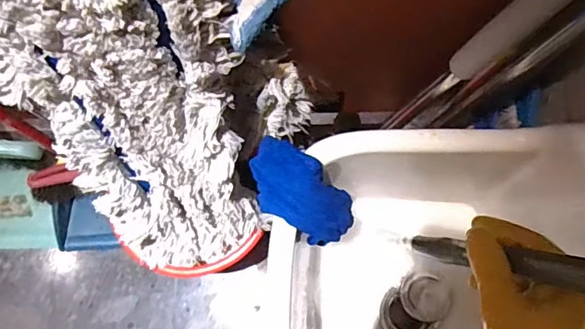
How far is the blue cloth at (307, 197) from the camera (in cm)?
64.8
